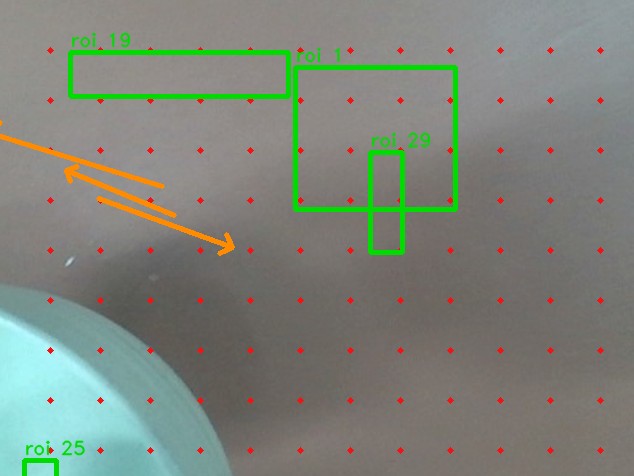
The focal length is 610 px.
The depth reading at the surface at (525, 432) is 33 centimeters.
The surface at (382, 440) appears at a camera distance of 35 centimeters.
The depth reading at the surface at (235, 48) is 32 centimeters.
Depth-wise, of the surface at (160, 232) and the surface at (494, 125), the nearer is the surface at (494, 125).
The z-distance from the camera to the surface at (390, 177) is 32 centimeters.
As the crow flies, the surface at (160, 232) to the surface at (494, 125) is 19 centimeters.
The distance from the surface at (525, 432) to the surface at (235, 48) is 26 centimeters.
